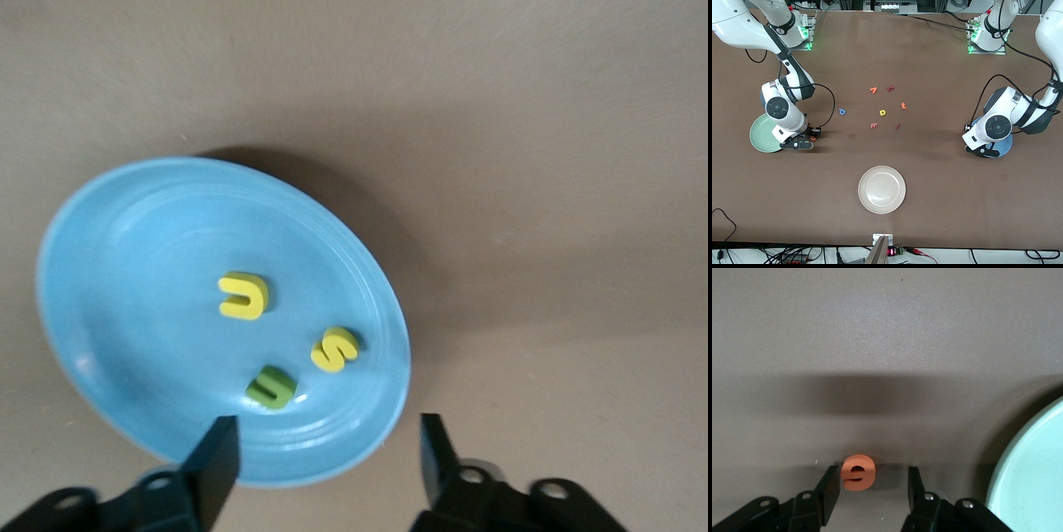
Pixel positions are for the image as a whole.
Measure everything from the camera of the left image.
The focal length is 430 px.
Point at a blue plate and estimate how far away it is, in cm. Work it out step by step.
Pixel: (133, 243)
Opposite edges: (39, 257), (408, 380)
Size in pixels = √((408 − 39)² + (380 − 257)²) = 389 px
Real size ≈ 19.4 cm
Distance from the camera = focal length × real size ÷ size in pixels = 430 × 19.4 ÷ 389 = 21.4 cm
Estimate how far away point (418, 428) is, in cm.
25.8
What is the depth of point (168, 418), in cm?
26.9
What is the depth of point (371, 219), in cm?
20.6
